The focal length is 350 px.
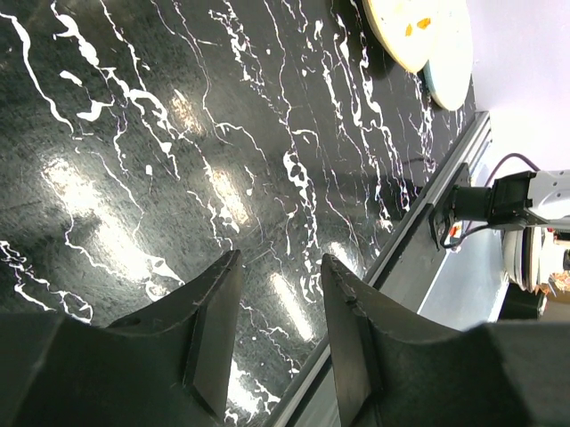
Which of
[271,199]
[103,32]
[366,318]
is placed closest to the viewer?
[366,318]

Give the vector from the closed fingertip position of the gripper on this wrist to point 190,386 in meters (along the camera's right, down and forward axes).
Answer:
(-0.018, 0.016, -0.077)

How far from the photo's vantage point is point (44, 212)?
0.194 m

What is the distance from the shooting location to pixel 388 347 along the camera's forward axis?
62mm

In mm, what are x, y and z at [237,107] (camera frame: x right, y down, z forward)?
(-40, -91, 286)

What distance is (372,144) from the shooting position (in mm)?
443

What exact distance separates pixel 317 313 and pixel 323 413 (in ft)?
0.404

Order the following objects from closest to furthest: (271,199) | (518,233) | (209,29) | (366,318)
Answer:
(366,318) < (209,29) < (271,199) < (518,233)

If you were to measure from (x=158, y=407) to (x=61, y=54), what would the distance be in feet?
0.693

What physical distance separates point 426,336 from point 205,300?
0.055 metres

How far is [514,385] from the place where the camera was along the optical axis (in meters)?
0.034

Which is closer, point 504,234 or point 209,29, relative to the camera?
point 209,29

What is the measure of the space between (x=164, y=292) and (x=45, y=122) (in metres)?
0.130

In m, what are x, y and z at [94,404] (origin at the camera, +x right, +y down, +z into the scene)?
(-0.024, 0.023, 0.042)

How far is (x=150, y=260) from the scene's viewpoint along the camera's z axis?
0.241 m

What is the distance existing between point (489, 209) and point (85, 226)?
0.590 metres

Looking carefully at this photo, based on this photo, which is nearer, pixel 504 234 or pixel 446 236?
pixel 446 236

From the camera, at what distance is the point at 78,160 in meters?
0.205

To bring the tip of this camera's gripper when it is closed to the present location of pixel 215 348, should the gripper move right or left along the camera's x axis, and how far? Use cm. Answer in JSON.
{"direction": "left", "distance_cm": 1.8}

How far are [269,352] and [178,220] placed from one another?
0.162 m

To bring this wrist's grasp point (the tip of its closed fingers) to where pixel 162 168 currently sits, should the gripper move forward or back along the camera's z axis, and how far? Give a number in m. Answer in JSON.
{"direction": "forward", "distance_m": 0.093}

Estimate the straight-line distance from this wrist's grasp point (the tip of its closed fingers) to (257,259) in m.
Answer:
0.167

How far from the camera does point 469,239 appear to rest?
755 mm

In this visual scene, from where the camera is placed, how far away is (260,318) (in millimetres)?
321

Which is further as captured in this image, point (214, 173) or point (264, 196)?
point (264, 196)

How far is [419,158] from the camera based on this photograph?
547 mm

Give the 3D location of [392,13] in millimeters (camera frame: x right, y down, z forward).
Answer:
(136, -260, 440)
